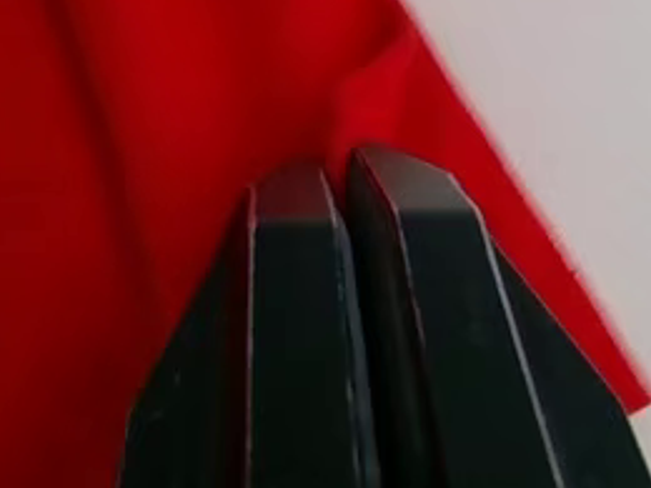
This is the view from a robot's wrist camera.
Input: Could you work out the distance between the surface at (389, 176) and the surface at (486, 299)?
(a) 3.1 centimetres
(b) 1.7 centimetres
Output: (b) 1.7 centimetres
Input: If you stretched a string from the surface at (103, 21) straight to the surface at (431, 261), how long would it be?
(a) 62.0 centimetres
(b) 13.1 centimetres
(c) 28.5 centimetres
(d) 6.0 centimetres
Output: (d) 6.0 centimetres
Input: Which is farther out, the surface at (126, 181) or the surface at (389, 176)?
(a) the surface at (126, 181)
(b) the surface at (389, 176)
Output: (a) the surface at (126, 181)
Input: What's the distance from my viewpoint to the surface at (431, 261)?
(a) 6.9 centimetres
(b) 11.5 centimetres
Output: (a) 6.9 centimetres
